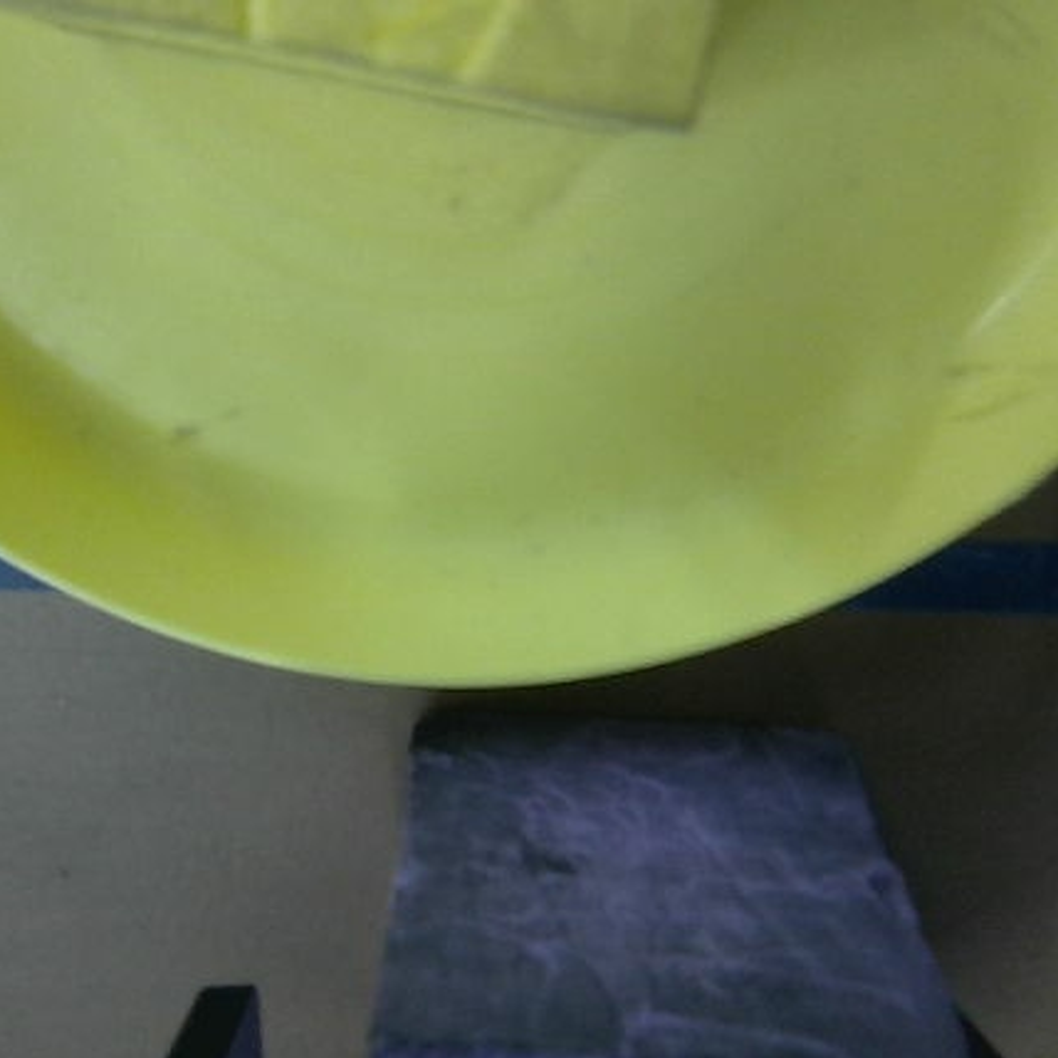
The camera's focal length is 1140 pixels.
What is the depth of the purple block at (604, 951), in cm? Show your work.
True span ≈ 5.7 cm
Edge pixels: (386, 951), (925, 951)
Apparent span = 925 − 386 = 539 px
Depth = focal length × true span / apparent span = 1140 × 5.7 / 539 = 12.1 cm
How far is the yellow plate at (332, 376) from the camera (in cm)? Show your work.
True span ≈ 6.6 cm
Edge pixels: (467, 110), (467, 683)
Apparent span = 683 − 110 = 573 px
Depth = focal length × true span / apparent span = 1140 × 6.6 / 573 = 13.1 cm
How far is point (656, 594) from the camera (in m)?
0.136
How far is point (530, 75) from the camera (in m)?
0.074
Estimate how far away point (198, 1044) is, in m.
0.134
